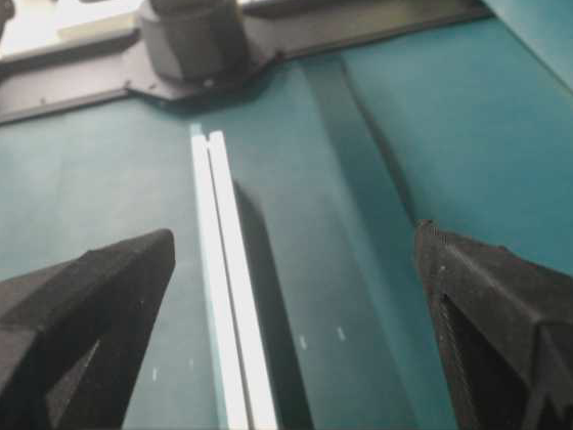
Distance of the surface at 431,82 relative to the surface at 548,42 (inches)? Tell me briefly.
5.4 inches
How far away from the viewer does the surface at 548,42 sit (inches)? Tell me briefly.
About 29.3 inches from the camera.
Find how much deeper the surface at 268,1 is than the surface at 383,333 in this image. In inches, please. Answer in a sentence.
That's about 16.6 inches.
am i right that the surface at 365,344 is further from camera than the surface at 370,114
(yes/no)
No.
